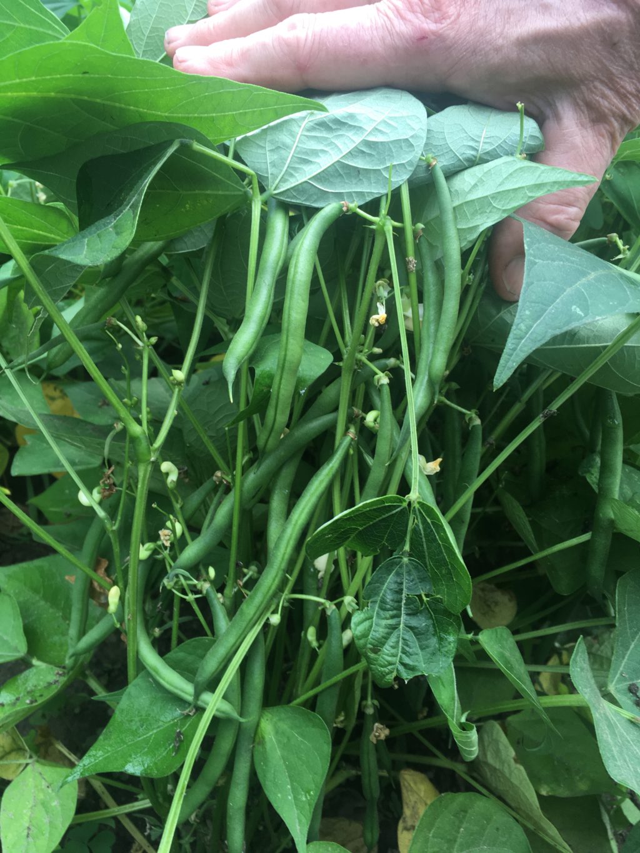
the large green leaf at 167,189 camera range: 0.340 m
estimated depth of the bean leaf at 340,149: 0.358 m
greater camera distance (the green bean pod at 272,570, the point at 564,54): the point at 564,54
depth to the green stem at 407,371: 0.294 m
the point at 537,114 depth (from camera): 0.391 m
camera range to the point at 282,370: 0.316 m
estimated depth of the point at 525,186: 0.332 m
